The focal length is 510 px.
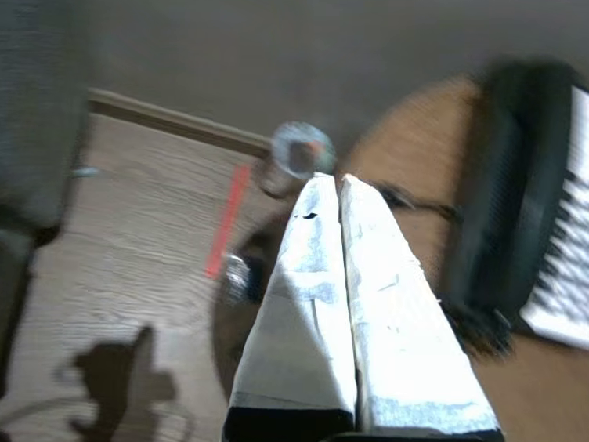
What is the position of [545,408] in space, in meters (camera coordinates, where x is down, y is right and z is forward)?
(0.158, 0.211, 0.423)

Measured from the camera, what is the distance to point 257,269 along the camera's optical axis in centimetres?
97.6

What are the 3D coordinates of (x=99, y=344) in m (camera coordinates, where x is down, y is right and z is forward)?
(0.215, -0.339, 0.865)

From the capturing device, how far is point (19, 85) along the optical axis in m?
0.44

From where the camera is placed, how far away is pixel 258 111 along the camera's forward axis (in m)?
0.85

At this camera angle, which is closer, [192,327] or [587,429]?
[587,429]

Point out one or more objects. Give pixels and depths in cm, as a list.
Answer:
- handset [511, 187]: 37.8 cm

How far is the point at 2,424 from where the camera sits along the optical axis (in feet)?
2.63

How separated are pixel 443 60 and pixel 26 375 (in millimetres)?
799

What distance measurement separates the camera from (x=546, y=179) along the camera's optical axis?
36.6 centimetres

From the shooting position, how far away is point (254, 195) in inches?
39.30

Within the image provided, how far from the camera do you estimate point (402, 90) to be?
2.272 feet

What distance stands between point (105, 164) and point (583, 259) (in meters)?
0.78

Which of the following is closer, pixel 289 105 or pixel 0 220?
pixel 0 220

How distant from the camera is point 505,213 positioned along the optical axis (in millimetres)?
375

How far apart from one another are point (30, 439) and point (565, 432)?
78.6cm

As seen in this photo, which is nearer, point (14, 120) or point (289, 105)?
point (14, 120)

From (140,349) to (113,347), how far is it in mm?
45
